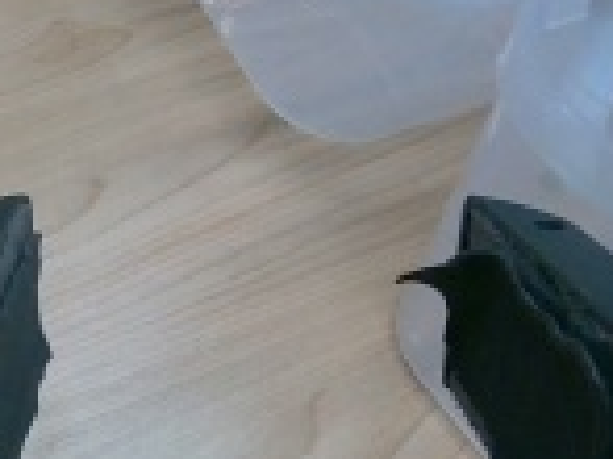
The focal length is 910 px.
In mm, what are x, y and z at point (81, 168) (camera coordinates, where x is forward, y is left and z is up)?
(284, 72, 19)

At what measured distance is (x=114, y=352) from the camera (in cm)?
24.2

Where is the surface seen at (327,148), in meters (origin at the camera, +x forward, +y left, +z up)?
(0.316, -0.006, 0.027)

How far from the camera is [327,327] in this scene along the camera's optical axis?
265 mm

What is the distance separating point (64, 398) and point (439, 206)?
0.467 feet

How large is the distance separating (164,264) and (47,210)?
0.040 meters

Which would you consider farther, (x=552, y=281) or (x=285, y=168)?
(x=285, y=168)

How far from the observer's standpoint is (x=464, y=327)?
117 millimetres

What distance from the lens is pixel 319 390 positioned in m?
0.250

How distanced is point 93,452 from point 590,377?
162 millimetres

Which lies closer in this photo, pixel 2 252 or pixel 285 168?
pixel 2 252

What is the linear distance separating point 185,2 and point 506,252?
0.273 meters

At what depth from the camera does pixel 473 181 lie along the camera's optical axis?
0.749 ft

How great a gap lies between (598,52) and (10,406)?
0.143 meters

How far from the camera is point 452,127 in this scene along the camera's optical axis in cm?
33.7

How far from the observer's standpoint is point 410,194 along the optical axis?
31.0 centimetres

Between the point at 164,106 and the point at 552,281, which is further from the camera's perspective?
the point at 164,106

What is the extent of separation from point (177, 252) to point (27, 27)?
0.377 ft

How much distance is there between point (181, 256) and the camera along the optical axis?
27.0cm

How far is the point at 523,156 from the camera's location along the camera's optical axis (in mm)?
202

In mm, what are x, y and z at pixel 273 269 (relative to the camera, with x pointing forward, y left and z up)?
(275, 11, -12)
